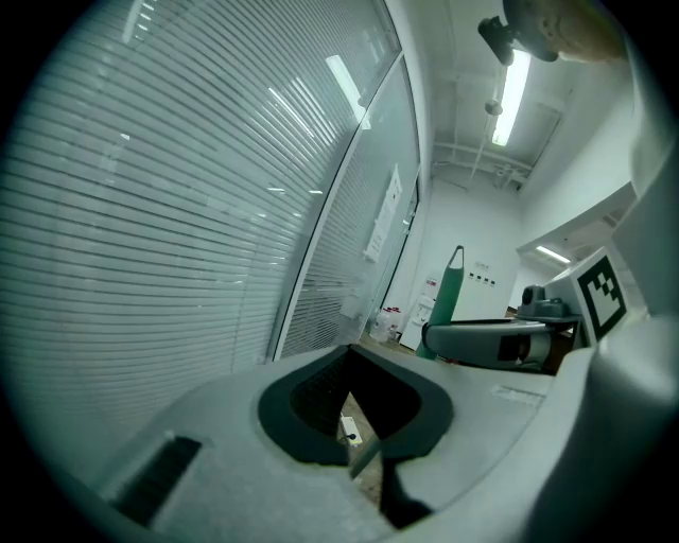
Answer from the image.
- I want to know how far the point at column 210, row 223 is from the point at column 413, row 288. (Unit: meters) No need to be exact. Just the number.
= 2.8
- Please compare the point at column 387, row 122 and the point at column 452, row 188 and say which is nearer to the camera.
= point at column 387, row 122
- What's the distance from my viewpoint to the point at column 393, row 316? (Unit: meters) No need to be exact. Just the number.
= 2.4
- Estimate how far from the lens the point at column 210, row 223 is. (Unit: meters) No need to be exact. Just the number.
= 0.3
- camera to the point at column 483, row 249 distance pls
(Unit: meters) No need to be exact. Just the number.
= 2.2
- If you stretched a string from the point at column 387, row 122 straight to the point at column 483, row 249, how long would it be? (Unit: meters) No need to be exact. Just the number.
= 2.6
